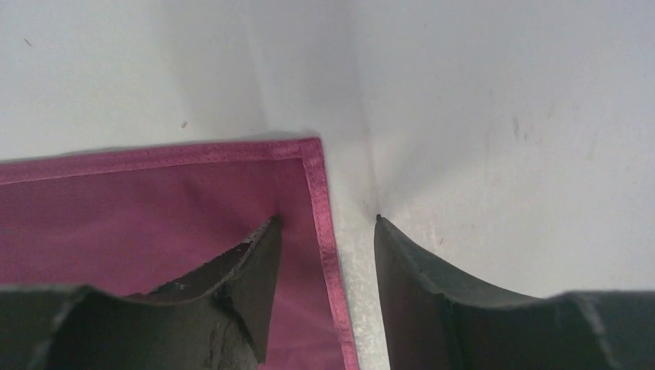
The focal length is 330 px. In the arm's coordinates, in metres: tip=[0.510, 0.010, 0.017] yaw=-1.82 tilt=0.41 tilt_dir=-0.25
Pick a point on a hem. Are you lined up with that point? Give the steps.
Hem: at (324, 231)
Where the gripper would land: (326, 222)
Gap right in the image ≈ -0.001 m
Gap up in the image ≈ -0.005 m
Image right, in the arm's axes = (cos(yaw), sin(yaw)) = (cos(-1.82), sin(-1.82)) = (-0.247, -0.969)
Image up, in the arm's axes = (-sin(yaw), cos(yaw)) = (0.969, -0.247)
Move = gap right × image right + gap up × image up = -0.001 × (-0.247, -0.969) + (-0.005) × (0.969, -0.247) = (-0.005, 0.002) m
Goal = tip + move = (0.510, 0.010) + (-0.005, 0.002) = (0.505, 0.012) m
Distance to move = √((-0.005)² + 0.002²) = 0.005 m
Lined up (within 0.02 m)? 0.005 < 0.02, so yes
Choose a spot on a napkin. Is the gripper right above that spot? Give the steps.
Napkin: at (116, 223)
Where the gripper would land: (326, 222)
Gap right in the image ≈ -0.095 m
Gap up in the image ≈ 0.000 m
Image right, in the arm's axes = (cos(yaw), sin(yaw)) = (cos(-1.82), sin(-1.82)) = (-0.247, -0.969)
Image up, in the arm's axes = (-sin(yaw), cos(yaw)) = (0.969, -0.247)
Move = gap right × image right + gap up × image up = -0.095 × (-0.247, -0.969) + 0.000 × (0.969, -0.247) = (0.023, 0.092) m
Goal = tip + move = (0.510, 0.010) + (0.023, 0.092) = (0.533, 0.102) m
Distance to move = √(0.023² + 0.092²) = 0.095 m
Lined up (within 0.02 m)? 0.095 ≥ 0.02, so no
